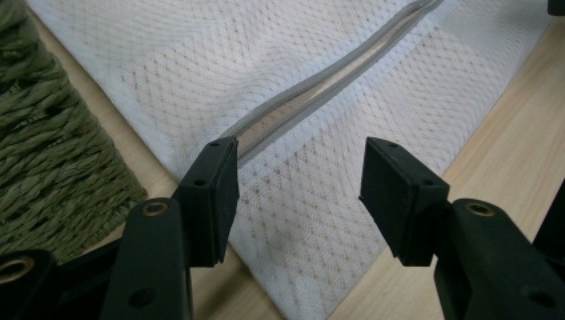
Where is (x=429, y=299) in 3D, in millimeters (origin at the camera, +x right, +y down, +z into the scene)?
(69, 65, 135)

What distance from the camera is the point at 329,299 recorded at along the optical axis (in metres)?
0.128

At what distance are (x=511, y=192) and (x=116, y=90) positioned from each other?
0.231 metres

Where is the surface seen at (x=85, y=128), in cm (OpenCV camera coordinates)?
(-5.5, -0.9, 8.0)

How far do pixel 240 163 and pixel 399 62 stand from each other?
5.26 inches

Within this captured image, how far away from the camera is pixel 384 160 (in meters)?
0.091

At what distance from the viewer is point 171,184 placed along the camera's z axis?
0.460 feet

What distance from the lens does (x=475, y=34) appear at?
8.83 inches

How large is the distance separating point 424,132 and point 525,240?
125 mm

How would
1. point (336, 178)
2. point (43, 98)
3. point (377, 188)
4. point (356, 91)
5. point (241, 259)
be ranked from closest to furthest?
point (43, 98), point (377, 188), point (241, 259), point (336, 178), point (356, 91)

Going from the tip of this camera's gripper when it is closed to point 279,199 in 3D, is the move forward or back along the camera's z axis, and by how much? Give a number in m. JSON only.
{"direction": "forward", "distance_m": 0.033}

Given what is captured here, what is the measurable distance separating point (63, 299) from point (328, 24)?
207 millimetres

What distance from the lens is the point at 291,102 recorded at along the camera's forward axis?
171 mm

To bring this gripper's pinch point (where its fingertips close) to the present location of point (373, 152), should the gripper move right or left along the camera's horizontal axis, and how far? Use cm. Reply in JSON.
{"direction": "right", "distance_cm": 2.1}

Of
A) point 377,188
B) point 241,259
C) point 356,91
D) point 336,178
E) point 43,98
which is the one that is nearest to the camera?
point 43,98

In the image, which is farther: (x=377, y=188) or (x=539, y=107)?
(x=539, y=107)

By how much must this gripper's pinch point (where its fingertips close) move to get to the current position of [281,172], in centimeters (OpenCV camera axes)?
(-1.0, 0.4, 3.9)

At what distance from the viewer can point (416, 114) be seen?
0.182m

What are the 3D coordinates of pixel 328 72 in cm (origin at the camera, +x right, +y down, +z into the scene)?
(2.9, -5.6, 18.5)

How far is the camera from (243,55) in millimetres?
182

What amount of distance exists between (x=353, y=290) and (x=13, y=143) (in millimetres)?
132

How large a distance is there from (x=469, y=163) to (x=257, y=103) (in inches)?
5.15

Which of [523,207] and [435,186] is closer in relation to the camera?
[435,186]

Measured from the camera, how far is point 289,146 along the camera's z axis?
159mm

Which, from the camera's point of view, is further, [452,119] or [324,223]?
[452,119]

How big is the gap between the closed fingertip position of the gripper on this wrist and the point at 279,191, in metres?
0.039

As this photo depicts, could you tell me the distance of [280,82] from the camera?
0.176 meters
